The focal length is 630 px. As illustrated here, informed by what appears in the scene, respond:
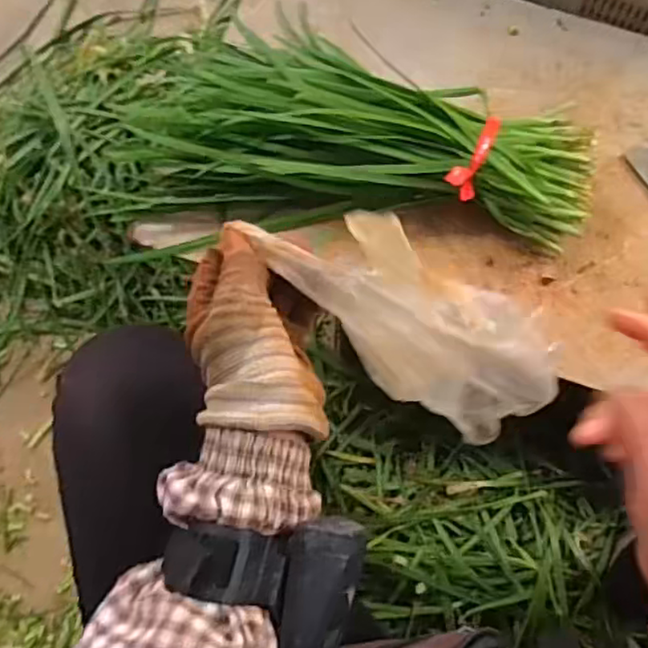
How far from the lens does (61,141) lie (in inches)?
34.52

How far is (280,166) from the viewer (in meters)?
0.574

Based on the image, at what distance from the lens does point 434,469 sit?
73.4 centimetres

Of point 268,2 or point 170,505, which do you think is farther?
point 268,2

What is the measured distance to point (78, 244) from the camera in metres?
0.899

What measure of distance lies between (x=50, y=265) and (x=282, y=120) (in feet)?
1.538

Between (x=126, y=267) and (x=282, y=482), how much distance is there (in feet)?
2.037

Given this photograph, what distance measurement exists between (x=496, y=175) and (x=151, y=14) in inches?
31.95

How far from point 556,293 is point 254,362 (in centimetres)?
37.0

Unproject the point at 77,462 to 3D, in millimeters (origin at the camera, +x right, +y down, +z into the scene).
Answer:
(-156, 89, 428)

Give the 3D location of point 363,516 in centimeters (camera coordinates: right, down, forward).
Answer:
(5.2, 24.1, 78.4)

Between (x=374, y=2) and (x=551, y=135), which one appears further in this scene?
(x=374, y=2)

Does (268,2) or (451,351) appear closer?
(451,351)

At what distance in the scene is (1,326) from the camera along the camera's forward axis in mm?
926

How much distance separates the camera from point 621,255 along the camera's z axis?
1.956 feet

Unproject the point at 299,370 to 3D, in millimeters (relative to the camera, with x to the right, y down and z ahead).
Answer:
(-12, 26, 350)

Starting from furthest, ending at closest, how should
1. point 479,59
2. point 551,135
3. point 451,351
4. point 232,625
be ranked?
1. point 479,59
2. point 551,135
3. point 451,351
4. point 232,625

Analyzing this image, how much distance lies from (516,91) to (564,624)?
0.568 meters

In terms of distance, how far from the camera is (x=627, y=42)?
0.692 metres

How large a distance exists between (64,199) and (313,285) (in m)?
0.637

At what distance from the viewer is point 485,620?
2.107 ft

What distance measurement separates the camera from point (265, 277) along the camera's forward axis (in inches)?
14.35

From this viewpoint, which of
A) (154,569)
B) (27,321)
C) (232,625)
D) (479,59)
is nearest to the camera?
(232,625)
